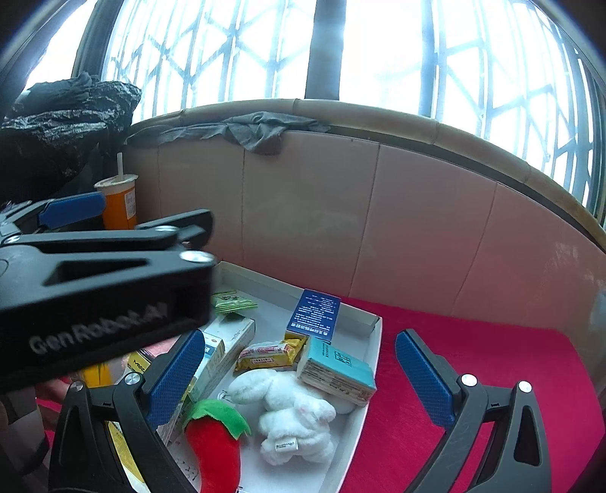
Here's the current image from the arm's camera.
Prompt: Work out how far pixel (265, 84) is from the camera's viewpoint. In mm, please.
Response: 449 mm or so.

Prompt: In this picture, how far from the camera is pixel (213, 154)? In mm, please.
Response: Pixel (213, 154) sits about 338 mm away.

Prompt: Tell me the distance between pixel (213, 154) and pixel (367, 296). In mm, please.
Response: It comes to 354 mm.

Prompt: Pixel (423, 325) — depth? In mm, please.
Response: Roughly 337 mm.

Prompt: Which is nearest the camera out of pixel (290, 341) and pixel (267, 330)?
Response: That's pixel (290, 341).

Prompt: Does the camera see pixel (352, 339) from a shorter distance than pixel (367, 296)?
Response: yes

